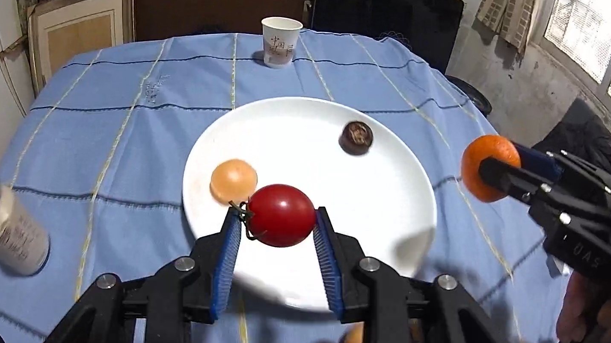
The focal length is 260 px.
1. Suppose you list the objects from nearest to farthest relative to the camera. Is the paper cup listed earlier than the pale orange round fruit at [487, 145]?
no
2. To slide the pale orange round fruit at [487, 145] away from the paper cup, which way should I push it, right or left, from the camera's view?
right
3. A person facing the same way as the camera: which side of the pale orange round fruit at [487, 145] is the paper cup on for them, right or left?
left
